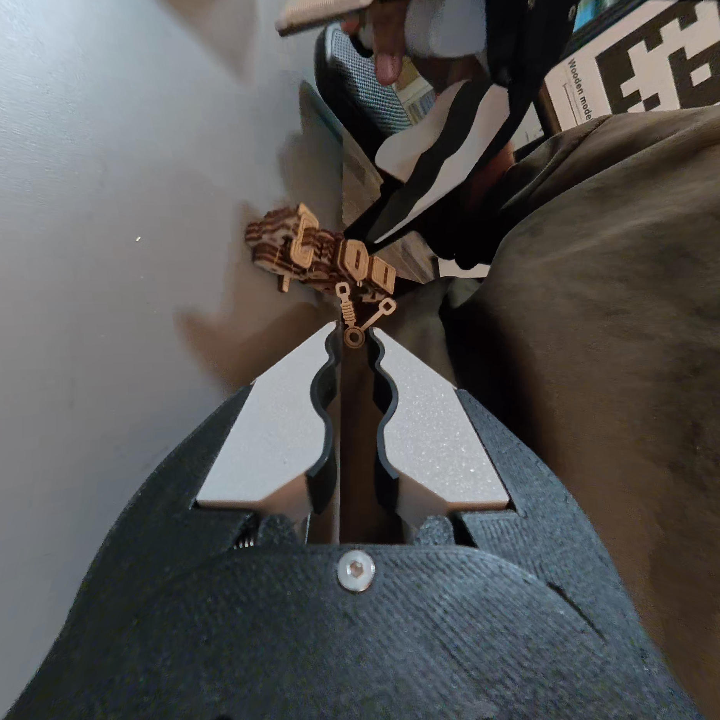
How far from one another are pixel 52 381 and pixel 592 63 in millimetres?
765

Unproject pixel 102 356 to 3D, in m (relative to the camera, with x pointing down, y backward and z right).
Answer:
(-0.001, -0.090, -0.073)

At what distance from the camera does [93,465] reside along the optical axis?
0.083m

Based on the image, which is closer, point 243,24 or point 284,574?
point 284,574

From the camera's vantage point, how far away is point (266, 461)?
0.072 metres

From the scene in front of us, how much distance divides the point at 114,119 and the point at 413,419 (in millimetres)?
142

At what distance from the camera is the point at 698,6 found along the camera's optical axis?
0.426 metres

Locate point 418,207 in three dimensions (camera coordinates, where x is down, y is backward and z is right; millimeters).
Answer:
(-76, -154, 30)

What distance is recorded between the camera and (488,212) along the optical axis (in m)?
0.304

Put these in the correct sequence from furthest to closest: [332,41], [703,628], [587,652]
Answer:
[332,41] > [703,628] > [587,652]

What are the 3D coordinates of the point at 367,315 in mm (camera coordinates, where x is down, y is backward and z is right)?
(-21, -149, 4)

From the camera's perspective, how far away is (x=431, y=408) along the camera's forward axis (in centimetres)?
8.7

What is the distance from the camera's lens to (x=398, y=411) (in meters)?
0.086

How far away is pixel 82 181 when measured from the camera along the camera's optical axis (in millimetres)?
95

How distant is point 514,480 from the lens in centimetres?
6.8

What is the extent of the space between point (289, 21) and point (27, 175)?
0.286 feet

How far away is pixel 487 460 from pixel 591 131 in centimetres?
34.1

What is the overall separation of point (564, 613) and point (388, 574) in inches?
1.02

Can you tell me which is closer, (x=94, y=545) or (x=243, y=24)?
(x=94, y=545)

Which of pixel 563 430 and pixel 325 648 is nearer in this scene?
pixel 325 648

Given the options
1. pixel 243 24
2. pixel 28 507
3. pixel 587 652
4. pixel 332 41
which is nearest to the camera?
pixel 587 652

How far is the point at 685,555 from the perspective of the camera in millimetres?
133

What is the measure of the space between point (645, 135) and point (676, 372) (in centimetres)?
19.6
